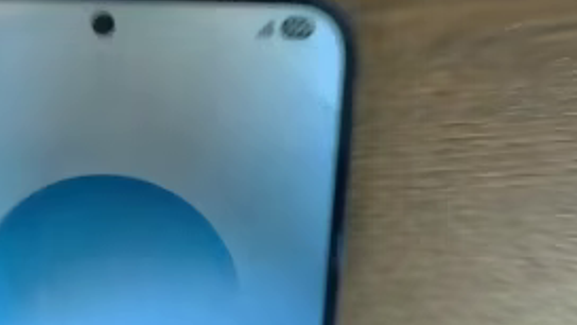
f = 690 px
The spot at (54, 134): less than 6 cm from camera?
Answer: no
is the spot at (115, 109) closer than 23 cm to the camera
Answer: yes
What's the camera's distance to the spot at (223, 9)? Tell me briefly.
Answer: About 10.6 cm from the camera.
